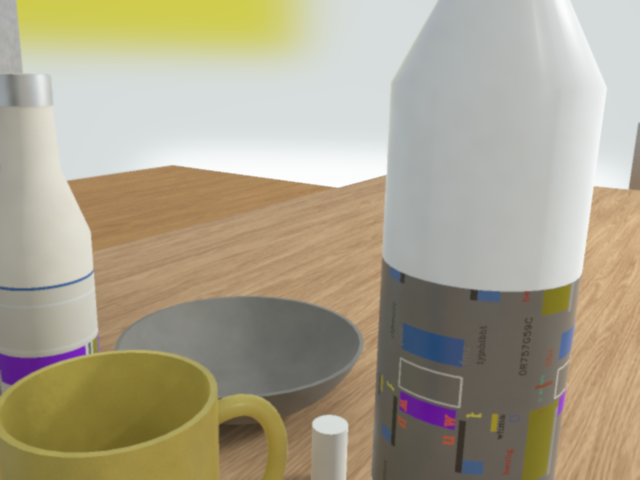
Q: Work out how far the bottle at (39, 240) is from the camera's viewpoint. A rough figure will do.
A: The bottle at (39, 240) sits about 0.36 meters away.
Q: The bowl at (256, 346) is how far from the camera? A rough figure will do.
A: That's 0.54 meters.
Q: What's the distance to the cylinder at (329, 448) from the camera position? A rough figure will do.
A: It's about 0.36 meters away.
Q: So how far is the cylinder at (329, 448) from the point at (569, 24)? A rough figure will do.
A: 0.25 meters
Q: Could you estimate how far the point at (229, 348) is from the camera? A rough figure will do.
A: Somewhere near 0.53 meters.
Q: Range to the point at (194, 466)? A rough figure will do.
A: Close to 0.25 meters.
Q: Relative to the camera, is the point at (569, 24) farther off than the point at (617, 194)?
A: No
